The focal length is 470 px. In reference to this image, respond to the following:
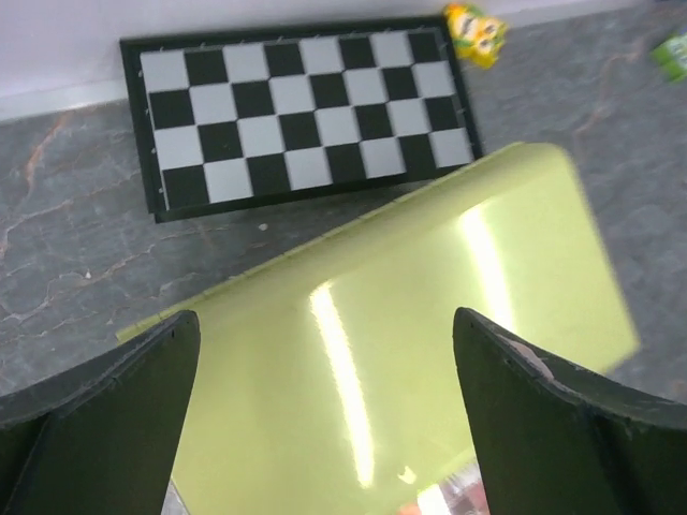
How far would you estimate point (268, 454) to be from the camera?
0.721 ft

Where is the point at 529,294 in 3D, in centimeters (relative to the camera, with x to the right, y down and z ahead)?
(10.8, 2.2, 27.3)

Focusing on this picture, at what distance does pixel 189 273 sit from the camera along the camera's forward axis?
16.31 inches

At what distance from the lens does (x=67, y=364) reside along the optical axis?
1.251 feet

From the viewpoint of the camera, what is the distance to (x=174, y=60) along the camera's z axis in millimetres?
402

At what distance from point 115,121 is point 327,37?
0.213m

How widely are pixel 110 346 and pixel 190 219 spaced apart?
13.0 cm

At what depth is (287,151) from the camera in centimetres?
41.4

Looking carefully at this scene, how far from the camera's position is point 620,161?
0.538 meters

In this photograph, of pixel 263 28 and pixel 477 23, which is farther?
pixel 477 23

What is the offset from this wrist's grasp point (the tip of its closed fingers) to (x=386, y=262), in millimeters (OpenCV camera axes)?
(29, -16, 98)

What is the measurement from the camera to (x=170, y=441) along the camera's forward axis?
0.118 metres

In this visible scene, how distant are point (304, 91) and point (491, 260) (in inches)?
9.95

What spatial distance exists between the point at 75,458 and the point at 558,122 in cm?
56.6

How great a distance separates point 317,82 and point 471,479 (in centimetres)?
36.5

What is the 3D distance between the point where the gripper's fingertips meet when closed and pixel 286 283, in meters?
0.090

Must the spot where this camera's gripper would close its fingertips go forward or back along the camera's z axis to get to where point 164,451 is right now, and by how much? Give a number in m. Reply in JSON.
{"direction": "back", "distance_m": 0.035}

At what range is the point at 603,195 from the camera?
0.526 m

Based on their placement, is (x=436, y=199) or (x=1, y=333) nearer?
(x=436, y=199)

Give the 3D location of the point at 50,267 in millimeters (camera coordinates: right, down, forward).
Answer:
(-251, 9, 389)

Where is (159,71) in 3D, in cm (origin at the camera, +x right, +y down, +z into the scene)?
(-16.1, -16.2, 39.8)

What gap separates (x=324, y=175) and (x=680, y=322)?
43.1 centimetres

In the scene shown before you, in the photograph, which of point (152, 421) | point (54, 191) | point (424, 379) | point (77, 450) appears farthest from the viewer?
point (54, 191)

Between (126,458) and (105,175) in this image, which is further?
(105,175)

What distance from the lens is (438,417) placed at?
0.246 metres

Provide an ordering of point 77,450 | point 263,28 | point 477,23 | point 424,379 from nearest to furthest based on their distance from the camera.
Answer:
1. point 77,450
2. point 424,379
3. point 263,28
4. point 477,23

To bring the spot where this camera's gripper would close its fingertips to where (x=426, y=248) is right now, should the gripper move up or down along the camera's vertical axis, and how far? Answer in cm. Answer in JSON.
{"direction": "up", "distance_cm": 2.4}
